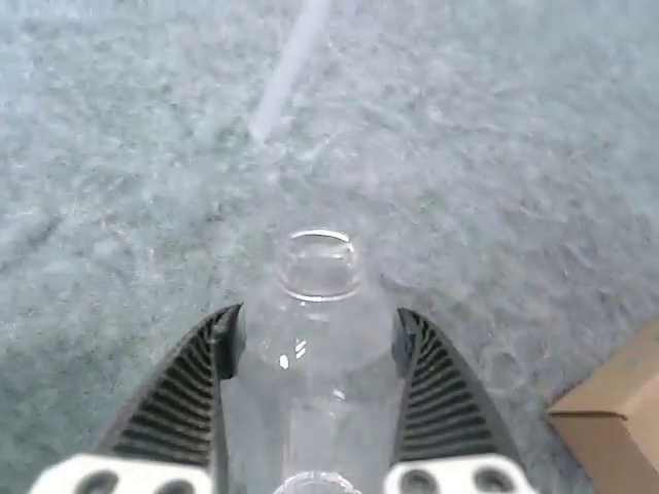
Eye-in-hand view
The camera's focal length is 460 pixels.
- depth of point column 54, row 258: 0.213 m
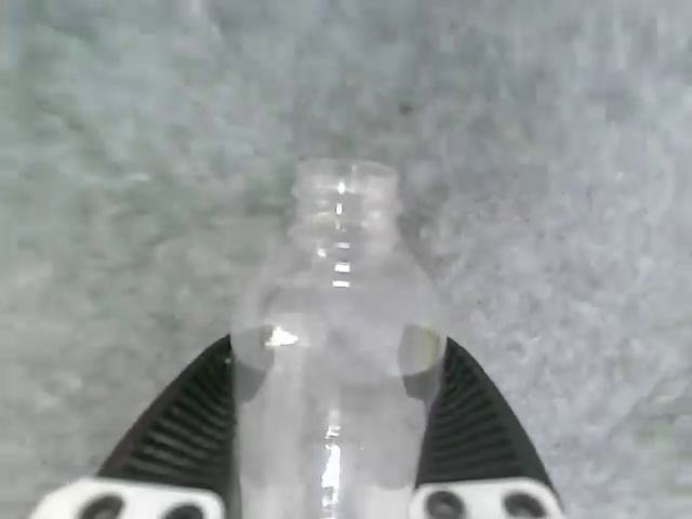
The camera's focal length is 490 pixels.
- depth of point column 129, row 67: 0.134 m
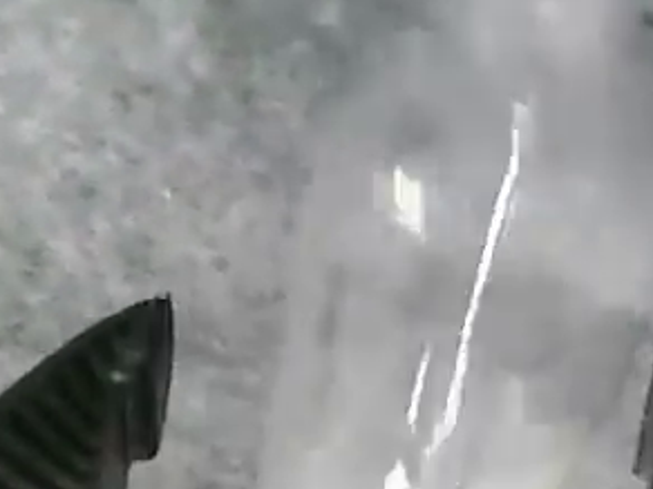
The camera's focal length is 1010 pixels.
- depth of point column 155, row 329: 0.121 m
